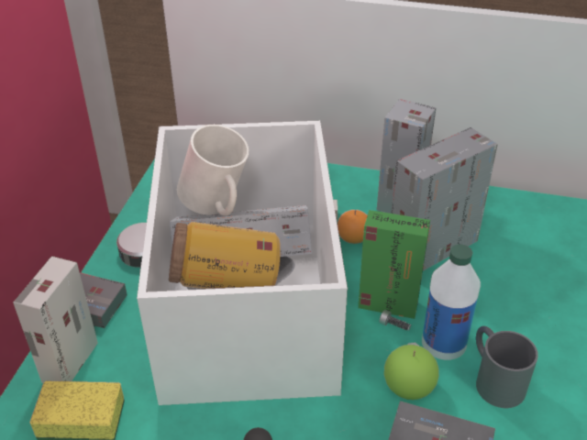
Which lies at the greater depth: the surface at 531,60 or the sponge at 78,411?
The surface at 531,60
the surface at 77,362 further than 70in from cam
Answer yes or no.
No
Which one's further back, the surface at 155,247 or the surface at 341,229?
The surface at 341,229
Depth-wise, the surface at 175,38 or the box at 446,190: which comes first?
The box at 446,190
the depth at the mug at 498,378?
40.8in
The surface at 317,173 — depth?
47.5in
